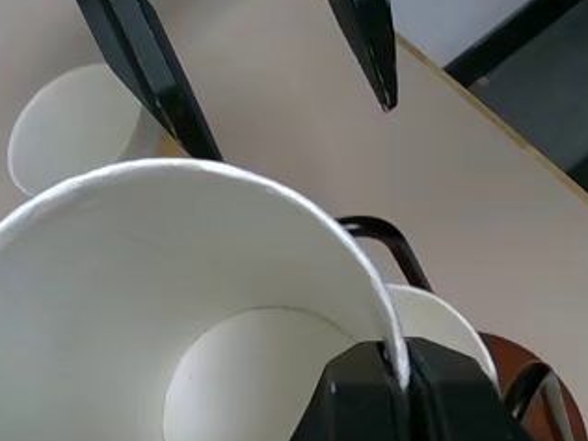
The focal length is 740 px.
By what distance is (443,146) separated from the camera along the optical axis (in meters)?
0.355

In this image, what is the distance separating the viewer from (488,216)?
0.329 metres

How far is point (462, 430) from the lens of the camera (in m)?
0.068

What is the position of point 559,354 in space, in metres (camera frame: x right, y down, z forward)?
(0.107, 0.054, 0.287)

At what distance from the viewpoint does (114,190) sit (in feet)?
0.296

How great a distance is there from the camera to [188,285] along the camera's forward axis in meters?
0.139

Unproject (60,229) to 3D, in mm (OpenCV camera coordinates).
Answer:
(-30, 1, 96)

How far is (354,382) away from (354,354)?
0.40 inches

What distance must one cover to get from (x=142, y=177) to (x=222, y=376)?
7.9 cm

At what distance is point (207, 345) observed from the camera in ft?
0.519

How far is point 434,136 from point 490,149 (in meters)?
0.029

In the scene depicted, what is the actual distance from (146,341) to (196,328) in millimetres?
14

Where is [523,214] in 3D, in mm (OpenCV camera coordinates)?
(101, -2, 322)

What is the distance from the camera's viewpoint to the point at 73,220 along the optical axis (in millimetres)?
95

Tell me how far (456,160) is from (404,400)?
28.3 cm

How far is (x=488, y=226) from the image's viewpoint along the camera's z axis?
0.327m

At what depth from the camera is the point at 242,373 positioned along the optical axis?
0.510ft

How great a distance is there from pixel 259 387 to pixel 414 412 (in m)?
0.083
